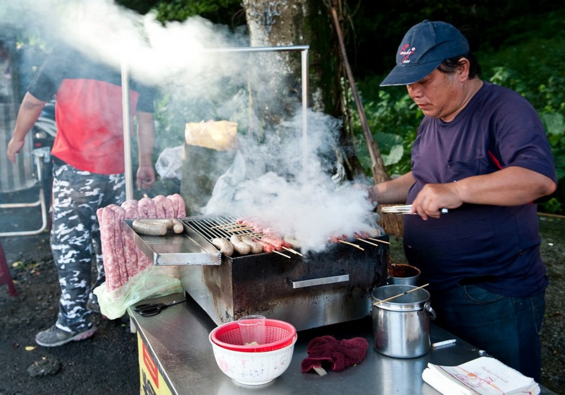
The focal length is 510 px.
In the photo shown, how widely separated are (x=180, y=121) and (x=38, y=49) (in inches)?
116

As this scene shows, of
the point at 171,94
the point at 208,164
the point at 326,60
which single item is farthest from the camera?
the point at 171,94

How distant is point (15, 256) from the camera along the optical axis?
286 inches

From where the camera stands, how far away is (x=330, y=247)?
2447 millimetres

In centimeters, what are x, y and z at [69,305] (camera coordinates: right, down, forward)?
(-198, 101, 472)

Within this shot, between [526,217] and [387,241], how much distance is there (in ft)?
2.31

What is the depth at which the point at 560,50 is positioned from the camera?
11.3 m

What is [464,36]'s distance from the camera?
2.73 m

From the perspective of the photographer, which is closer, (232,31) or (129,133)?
(129,133)

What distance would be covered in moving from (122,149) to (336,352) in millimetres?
3524

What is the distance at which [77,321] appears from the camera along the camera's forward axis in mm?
4844

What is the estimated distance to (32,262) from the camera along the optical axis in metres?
7.05

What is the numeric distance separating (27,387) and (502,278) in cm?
382

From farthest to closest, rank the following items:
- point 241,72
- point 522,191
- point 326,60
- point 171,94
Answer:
1. point 171,94
2. point 241,72
3. point 326,60
4. point 522,191

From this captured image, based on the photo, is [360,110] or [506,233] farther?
[360,110]

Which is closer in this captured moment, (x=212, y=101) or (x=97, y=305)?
(x=97, y=305)

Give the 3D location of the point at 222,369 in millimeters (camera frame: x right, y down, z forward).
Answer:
(-242, 691, 2047)

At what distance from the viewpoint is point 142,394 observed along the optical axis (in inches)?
124

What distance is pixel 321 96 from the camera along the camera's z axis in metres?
6.12

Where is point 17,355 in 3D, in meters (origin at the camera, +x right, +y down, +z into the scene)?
(-2.46, 1.46, 4.72)

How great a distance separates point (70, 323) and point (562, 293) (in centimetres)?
502

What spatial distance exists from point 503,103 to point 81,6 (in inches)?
150

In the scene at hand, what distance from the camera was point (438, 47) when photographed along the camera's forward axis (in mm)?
2475
